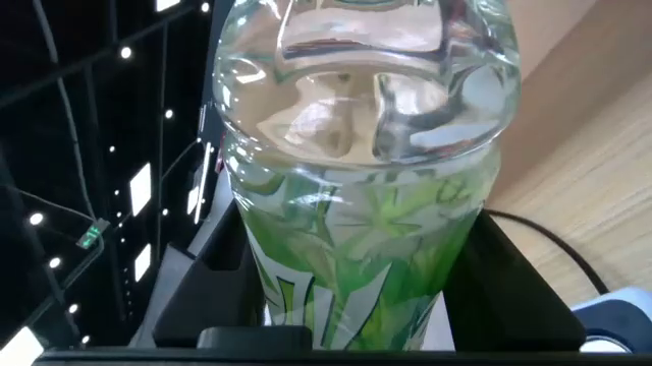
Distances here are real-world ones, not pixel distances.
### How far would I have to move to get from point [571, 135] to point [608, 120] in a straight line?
Straight line: 3.3cm.

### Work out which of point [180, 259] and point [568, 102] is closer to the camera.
Point [568, 102], I think.

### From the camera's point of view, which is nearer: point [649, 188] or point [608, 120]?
Point [649, 188] is closer to the camera.

